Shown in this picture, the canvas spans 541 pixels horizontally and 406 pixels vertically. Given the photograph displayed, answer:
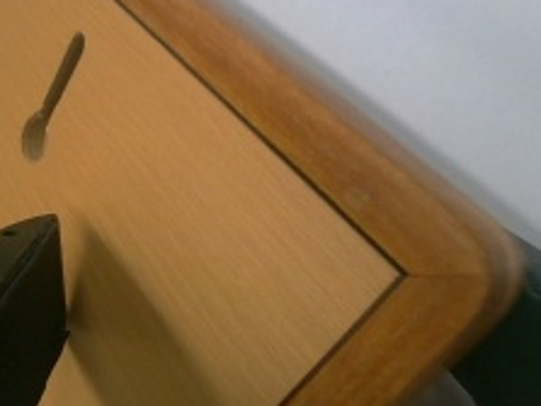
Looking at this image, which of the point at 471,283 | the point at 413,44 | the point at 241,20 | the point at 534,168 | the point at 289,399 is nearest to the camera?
the point at 471,283

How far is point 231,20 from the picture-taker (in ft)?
0.572

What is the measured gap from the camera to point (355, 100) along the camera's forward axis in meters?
0.150

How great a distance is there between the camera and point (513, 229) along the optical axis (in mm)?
127

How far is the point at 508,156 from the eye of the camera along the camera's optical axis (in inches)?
5.23

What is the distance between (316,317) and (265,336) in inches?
0.40

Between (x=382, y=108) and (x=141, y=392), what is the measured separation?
3.73 inches

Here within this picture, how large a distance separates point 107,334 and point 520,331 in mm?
69

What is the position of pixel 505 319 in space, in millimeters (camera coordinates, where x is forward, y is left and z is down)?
(76, -31, 16)

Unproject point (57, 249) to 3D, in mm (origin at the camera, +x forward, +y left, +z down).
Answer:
(90, 38, 8)

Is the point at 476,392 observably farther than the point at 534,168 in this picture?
No

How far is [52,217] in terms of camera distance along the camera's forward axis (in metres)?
0.091

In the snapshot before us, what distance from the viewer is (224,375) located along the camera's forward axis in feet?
0.306

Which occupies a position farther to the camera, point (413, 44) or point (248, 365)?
point (413, 44)

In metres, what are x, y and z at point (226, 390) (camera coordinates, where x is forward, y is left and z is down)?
(0.093, 0.008, 0.033)

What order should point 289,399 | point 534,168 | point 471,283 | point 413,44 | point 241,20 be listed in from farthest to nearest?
point 241,20 > point 413,44 > point 534,168 > point 289,399 > point 471,283

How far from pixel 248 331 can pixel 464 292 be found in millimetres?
39

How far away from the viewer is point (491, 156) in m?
0.134

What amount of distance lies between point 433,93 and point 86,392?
4.37 inches

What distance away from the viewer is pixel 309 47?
161 millimetres

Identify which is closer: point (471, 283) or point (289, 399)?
point (471, 283)

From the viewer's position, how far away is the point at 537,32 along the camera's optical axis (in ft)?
0.465

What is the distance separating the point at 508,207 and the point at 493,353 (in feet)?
0.191
